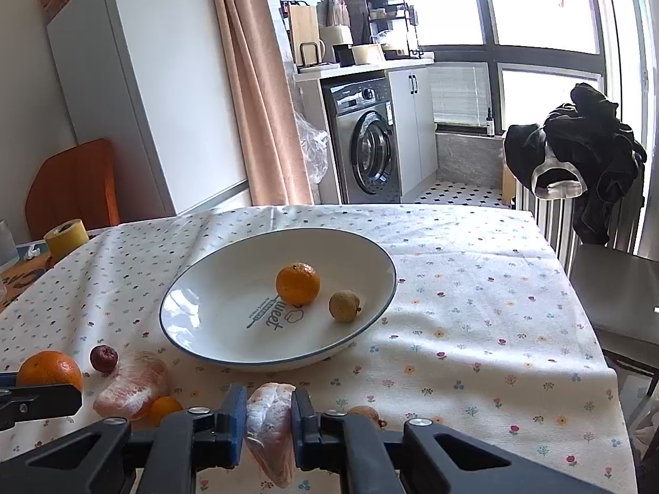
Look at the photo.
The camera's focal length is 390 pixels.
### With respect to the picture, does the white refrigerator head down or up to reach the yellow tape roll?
down

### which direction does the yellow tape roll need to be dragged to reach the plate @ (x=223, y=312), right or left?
right

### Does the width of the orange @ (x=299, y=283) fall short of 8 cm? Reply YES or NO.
YES

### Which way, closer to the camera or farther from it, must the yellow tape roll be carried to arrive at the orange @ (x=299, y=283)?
closer

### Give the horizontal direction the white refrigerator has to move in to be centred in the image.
right

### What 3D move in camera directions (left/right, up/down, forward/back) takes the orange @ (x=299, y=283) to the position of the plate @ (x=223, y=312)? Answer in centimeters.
left: 7.1 cm, down: 2.6 cm, forward: 2.9 cm

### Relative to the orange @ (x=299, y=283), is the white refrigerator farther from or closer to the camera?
farther

